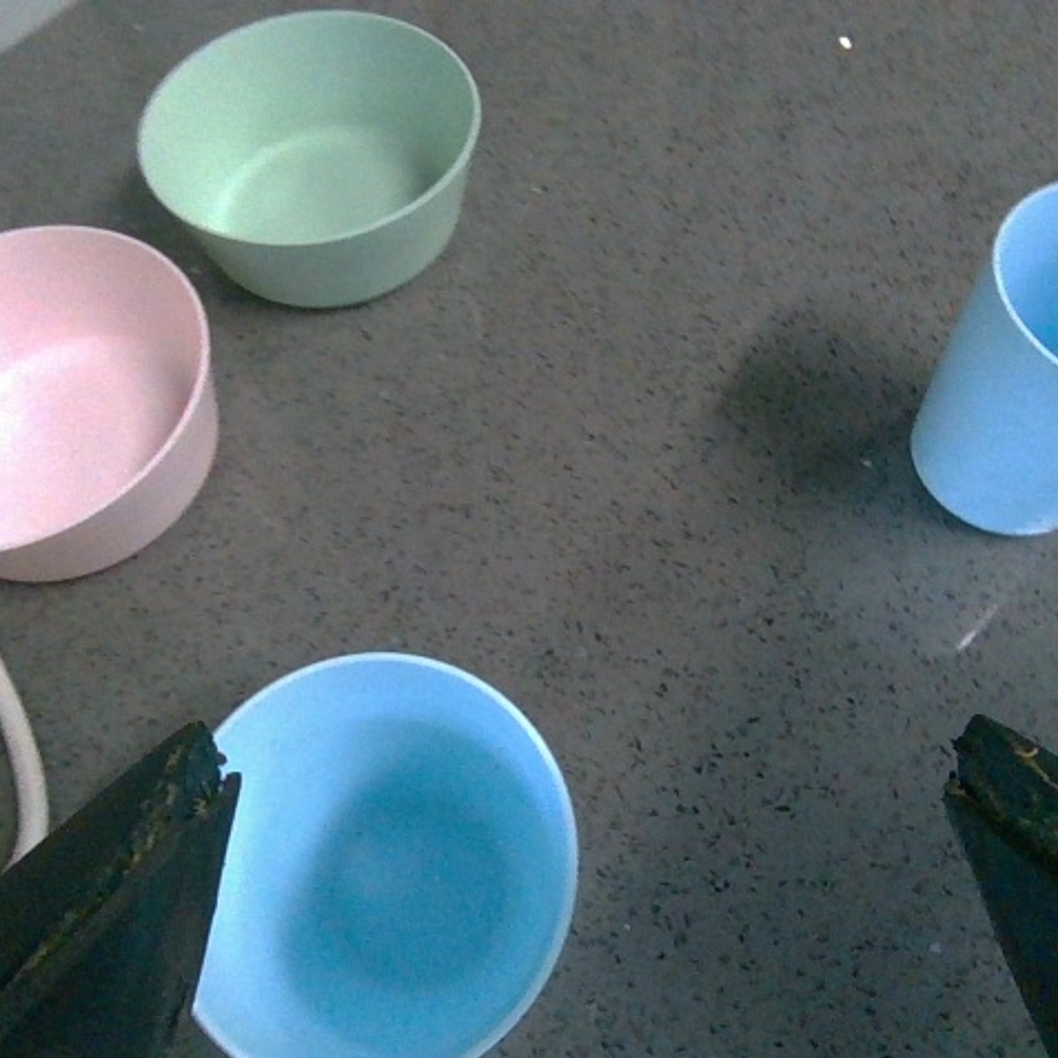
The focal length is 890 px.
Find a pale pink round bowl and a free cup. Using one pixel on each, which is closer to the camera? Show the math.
Pale pink round bowl: pixel (12, 411), depth ≈ 30.6 cm
Free cup: pixel (307, 143), depth ≈ 35.7 cm
Depths: 30.6 < 35.7
Closer: pale pink round bowl
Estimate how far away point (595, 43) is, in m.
0.385
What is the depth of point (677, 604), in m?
0.270
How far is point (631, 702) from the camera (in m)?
0.257
